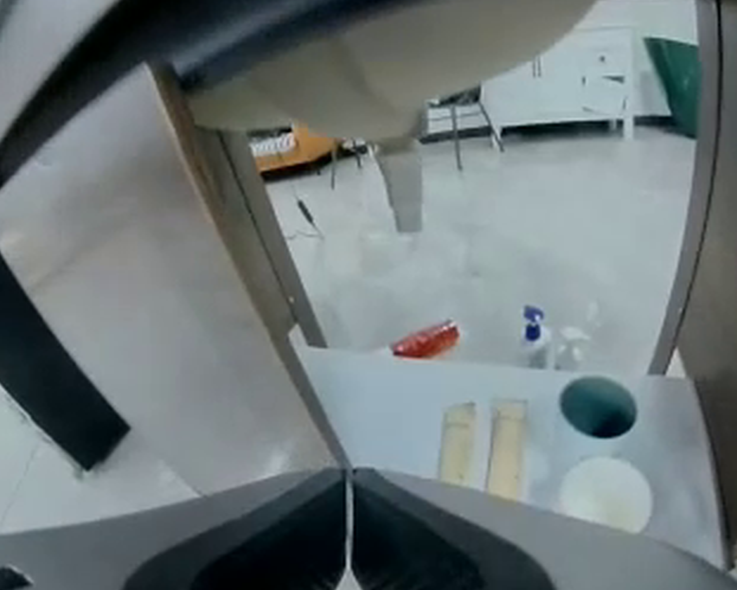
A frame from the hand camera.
* **the teal cup seen at (595, 406) z-depth:** 0.34m
* **straight-line distance the teal cup seen at (595, 406) to the spot at pixel (432, 152):** 2.63m
* **the spot at pixel (655, 86) farther than the spot at pixel (434, 323) by:** 1.00m
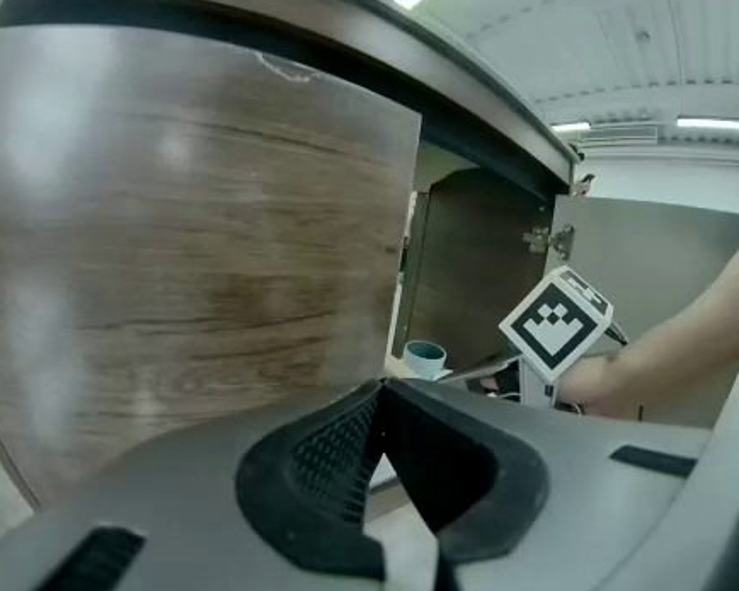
* **the closed cabinet door seen at (166, 252) z-depth:** 0.14m
* **straight-line distance the spot at pixel (431, 65) to the closed cabinet door seen at (166, 252):** 0.27m
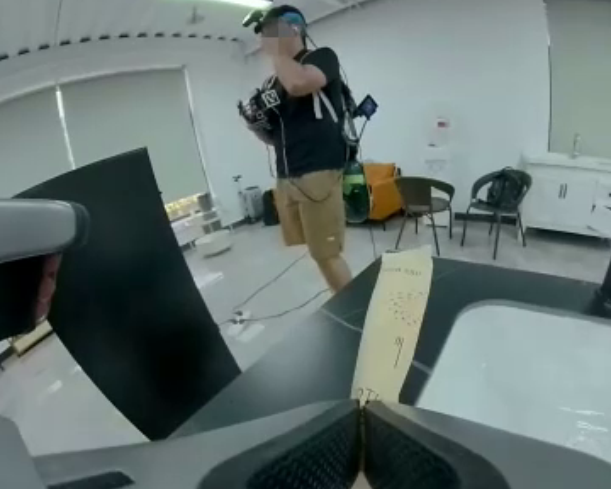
* **the spot at pixel (425, 204) z-depth:** 1.97m
* **straight-line distance the spot at pixel (202, 393) to the spot at pixel (185, 184):** 3.67m
